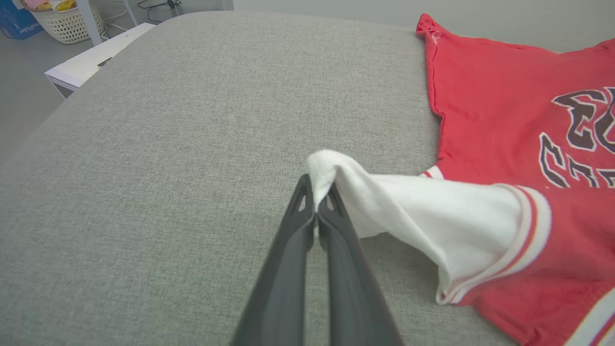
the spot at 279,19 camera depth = 33 cm
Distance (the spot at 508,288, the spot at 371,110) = 16 cm
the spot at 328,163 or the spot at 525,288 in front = the spot at 328,163
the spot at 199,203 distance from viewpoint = 16 cm
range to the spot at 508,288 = 13 cm
